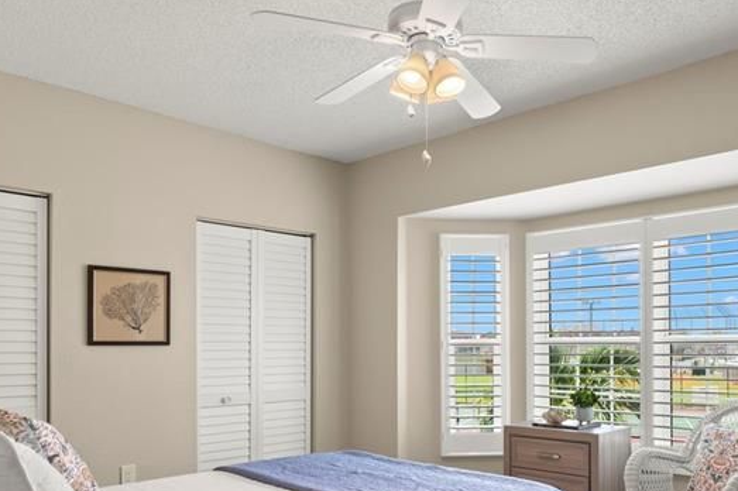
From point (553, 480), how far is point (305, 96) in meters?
2.75

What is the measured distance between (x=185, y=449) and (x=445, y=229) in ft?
7.80

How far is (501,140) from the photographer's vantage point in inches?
174

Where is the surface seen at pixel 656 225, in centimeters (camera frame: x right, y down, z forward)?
(188, -14, 424)

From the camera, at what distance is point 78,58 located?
3.80 metres

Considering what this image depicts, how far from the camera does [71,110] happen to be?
14.0 ft

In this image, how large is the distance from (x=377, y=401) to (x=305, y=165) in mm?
1851

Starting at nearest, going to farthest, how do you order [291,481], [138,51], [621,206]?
[291,481]
[138,51]
[621,206]

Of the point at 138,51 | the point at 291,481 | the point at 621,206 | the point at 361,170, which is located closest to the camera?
the point at 291,481

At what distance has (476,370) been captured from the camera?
4988 millimetres

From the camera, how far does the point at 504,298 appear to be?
16.5ft

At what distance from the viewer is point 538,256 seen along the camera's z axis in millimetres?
4936

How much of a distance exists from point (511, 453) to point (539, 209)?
1.70 meters

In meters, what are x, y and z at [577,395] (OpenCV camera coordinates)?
(1.36, 0.97, 4.17)

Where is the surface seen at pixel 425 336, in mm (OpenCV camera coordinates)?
(445, 703, 5121)

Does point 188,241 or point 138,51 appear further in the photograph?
point 188,241

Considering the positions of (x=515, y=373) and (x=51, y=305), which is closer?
(x=51, y=305)

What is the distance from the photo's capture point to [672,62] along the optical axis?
3.41m

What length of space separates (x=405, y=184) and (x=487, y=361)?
1447 millimetres

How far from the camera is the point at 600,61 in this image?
3447 millimetres

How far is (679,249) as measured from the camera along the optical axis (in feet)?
13.5

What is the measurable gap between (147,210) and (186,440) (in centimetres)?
146

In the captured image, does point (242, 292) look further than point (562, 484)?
Yes
